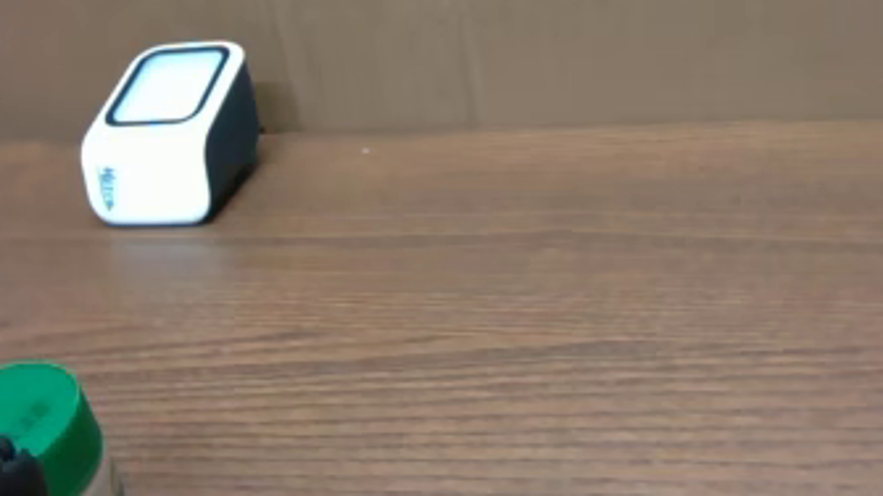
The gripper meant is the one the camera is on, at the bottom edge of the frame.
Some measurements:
Which direction and how far sideways to align the fingertips with the green round container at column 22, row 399? Roughly is fine. -> That's 15 centimeters left.
How far is the green round container from me, looking through this camera? Roughly is fine. -> Looks like 28 centimeters.
